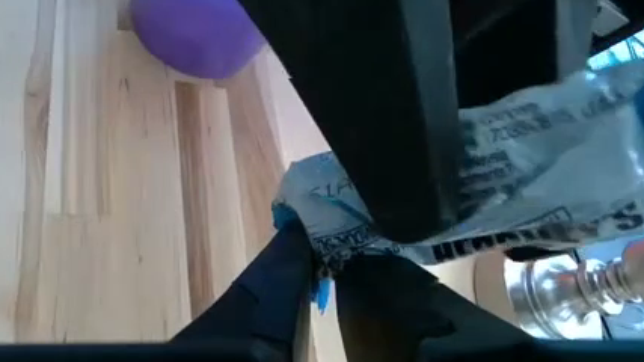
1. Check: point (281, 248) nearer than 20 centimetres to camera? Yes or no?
yes
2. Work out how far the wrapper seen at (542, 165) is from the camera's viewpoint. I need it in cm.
The wrapper seen at (542, 165) appears at a camera distance of 9 centimetres.
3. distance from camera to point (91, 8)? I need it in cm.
From the lens, point (91, 8) is about 36 centimetres away.
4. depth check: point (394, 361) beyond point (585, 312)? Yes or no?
no
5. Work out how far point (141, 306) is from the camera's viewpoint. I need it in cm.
From where the picture was taken, point (141, 306) is about 29 centimetres away.
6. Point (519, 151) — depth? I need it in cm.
From where the picture was taken, point (519, 151) is about 9 centimetres away.
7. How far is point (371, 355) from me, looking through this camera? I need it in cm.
Looking through the camera, point (371, 355) is about 8 centimetres away.
